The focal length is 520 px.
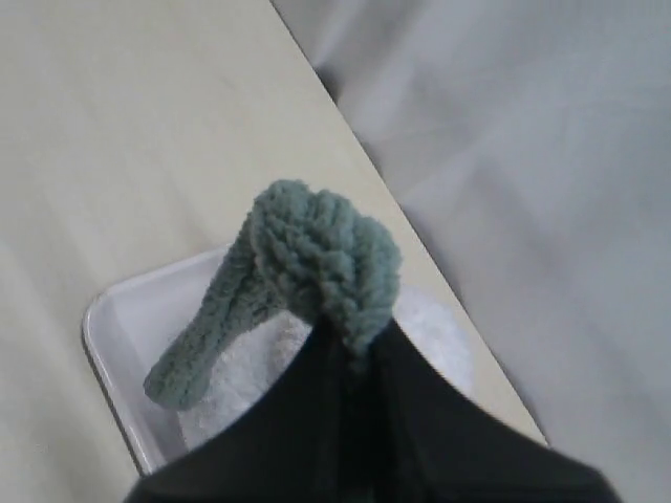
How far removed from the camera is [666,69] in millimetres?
364

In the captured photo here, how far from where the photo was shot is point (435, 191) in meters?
0.548

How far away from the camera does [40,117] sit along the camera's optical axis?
0.401 metres

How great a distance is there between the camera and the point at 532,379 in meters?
0.543

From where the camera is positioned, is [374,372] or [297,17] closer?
[374,372]

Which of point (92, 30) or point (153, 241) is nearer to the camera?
point (153, 241)

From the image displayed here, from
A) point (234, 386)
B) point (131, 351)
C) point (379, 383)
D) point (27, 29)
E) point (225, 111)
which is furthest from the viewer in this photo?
point (225, 111)

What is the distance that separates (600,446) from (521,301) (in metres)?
0.159

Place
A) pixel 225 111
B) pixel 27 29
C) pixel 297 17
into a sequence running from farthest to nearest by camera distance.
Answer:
pixel 297 17, pixel 225 111, pixel 27 29

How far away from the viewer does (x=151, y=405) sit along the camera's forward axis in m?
0.351

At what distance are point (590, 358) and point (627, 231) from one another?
136 millimetres

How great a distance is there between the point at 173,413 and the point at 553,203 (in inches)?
13.93

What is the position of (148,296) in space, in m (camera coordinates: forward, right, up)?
(0.383, -0.137, -0.048)

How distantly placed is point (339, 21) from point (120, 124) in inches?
10.06

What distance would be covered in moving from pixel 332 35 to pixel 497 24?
7.68 inches

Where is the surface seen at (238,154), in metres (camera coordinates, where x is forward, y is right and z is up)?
(0.490, -0.091, 0.073)

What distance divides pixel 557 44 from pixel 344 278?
373mm

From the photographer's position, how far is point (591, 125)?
413mm

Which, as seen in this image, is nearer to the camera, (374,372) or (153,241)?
(374,372)

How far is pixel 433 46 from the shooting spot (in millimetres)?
484

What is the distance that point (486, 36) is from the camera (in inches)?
17.45

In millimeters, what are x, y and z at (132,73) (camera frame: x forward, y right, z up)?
(465, -180, 141)

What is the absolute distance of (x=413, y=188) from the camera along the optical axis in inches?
22.30
